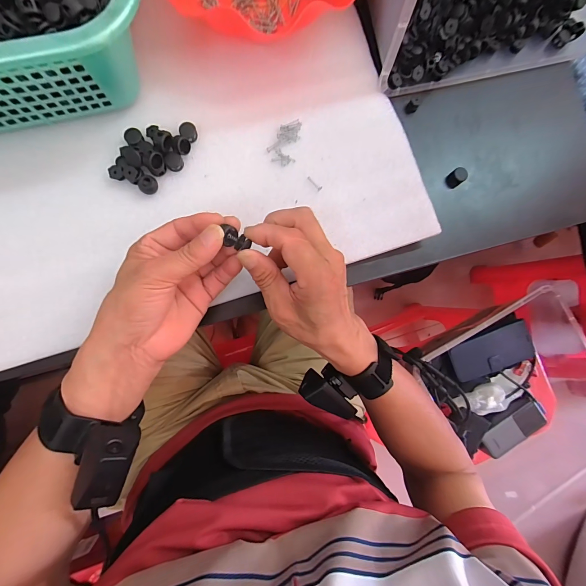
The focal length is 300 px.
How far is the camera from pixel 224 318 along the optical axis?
1.072ft

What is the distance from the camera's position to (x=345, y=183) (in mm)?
333

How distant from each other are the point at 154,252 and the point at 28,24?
19.5 centimetres

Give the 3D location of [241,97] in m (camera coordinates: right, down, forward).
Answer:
(-0.055, -0.208, 0.335)

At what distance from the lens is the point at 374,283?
1.097m

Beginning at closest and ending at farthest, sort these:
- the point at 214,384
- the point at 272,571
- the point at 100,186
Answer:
the point at 272,571
the point at 100,186
the point at 214,384

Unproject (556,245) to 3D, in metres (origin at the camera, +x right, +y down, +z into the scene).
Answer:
(0.964, -0.169, 1.129)

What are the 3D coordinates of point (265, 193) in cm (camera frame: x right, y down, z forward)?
(-3.0, -10.3, 32.4)

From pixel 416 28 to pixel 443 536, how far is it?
500mm

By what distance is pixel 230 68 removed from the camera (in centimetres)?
33.5

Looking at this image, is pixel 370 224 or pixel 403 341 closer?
pixel 370 224

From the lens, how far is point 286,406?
1.356 feet

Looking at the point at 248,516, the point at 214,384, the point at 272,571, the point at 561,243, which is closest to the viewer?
the point at 272,571

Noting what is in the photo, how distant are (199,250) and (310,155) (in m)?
0.178

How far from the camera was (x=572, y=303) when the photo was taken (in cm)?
119.7

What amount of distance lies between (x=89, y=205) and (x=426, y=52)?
0.401 meters

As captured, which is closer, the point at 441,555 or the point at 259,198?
the point at 441,555

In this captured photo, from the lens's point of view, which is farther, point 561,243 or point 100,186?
point 561,243

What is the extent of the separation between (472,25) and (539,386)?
67.1 cm

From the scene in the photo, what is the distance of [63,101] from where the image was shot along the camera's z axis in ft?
0.912

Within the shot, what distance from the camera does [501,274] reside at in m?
1.108

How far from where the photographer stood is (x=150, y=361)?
0.796 ft

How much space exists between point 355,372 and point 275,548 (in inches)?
6.27
